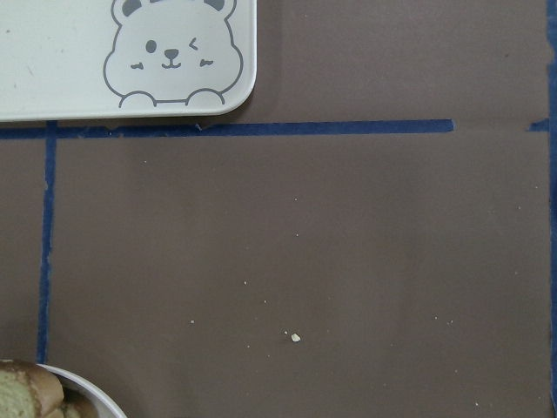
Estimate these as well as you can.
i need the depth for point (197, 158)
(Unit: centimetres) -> 32.4
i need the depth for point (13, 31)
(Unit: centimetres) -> 34.4
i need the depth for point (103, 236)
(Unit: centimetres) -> 33.0
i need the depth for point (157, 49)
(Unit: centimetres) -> 33.0
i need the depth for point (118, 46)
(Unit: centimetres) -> 33.4
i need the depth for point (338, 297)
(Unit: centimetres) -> 30.7
